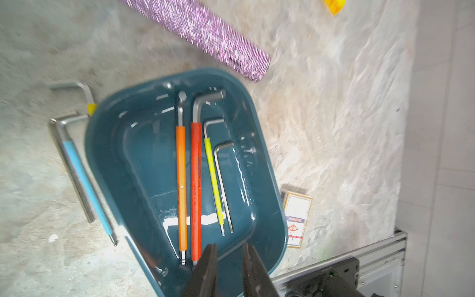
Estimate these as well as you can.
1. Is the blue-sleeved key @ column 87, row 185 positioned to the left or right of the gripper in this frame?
left
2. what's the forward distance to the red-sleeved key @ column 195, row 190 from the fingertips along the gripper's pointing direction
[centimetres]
about 11.6cm
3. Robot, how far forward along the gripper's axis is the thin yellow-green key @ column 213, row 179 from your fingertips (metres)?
about 0.133m
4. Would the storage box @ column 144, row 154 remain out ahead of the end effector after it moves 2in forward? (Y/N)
Y
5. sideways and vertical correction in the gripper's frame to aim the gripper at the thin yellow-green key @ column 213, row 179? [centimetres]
left 2.8cm, then down 5.3cm
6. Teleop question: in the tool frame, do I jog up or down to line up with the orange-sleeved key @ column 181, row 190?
down
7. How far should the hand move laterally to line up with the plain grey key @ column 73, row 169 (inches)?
left 6.9in
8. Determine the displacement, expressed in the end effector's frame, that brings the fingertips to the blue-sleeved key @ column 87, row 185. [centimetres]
left 16.3cm, then down 2.7cm, then forward 8.8cm
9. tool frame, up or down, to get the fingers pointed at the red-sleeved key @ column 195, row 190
down
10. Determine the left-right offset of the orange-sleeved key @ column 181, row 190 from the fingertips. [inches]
left 2.7in
